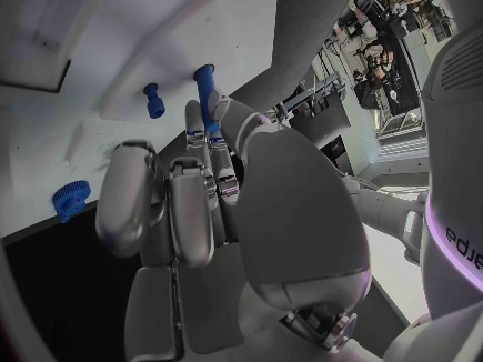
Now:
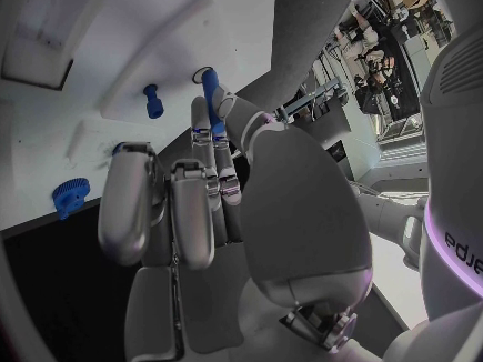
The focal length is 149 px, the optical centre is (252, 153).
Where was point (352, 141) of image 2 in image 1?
[351, 136]
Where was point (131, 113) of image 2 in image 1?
[131, 113]
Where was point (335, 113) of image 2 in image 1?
[335, 108]
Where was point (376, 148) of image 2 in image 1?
[376, 142]
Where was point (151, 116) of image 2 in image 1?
[152, 115]
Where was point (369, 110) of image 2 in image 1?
[368, 105]
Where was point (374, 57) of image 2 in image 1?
[373, 51]
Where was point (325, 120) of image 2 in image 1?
[325, 115]
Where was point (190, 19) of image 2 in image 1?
[192, 15]
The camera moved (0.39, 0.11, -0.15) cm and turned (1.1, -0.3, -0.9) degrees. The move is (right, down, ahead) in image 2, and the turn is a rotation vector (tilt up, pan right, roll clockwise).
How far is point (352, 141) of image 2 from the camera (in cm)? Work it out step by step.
Same point in image 1: (351, 136)
Lens distortion: too large to triangulate
Depth ≈ 281.8 cm
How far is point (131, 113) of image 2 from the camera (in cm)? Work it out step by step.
Same point in image 1: (131, 113)
Lens distortion: too large to triangulate
Depth ≈ 10.9 cm
